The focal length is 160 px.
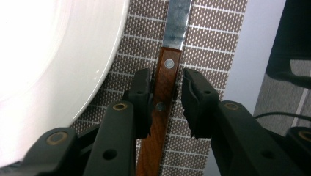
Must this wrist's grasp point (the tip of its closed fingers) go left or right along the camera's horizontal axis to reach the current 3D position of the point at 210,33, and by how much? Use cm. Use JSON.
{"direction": "right", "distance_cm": 2.7}

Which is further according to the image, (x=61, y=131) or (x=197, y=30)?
(x=197, y=30)

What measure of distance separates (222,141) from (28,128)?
10.4cm

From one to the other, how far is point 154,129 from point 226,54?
69 millimetres

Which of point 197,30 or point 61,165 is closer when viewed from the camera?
point 61,165

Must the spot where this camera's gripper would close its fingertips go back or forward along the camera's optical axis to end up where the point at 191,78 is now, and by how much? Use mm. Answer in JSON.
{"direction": "back", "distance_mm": 23}

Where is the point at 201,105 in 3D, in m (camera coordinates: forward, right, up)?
(0.074, 0.021, -0.008)

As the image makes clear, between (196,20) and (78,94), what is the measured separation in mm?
84

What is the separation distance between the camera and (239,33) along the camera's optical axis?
10.5cm

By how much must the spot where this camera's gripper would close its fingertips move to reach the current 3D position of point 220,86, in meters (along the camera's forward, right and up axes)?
(0.001, 0.036, 0.003)

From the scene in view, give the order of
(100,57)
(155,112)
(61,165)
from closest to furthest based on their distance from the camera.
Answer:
(61,165)
(100,57)
(155,112)

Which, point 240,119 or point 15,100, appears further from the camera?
point 15,100

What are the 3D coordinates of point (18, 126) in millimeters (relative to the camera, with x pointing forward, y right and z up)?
(91, -79, -22)

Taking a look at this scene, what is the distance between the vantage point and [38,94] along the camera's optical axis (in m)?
0.093

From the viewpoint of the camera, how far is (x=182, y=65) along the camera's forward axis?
10.8cm

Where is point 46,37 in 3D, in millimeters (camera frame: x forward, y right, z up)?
(98, -68, 31)

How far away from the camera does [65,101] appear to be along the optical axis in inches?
3.41

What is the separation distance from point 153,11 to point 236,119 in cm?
7.9

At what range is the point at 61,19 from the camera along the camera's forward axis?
0.318ft

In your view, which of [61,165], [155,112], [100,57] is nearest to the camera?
[61,165]

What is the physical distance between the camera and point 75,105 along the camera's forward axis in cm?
8.3

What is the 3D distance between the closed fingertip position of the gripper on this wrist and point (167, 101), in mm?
15

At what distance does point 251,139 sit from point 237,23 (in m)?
0.079

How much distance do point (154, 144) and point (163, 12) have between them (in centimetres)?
8.5

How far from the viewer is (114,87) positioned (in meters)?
0.112

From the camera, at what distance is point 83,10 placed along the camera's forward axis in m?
0.086

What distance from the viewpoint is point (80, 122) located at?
119 millimetres
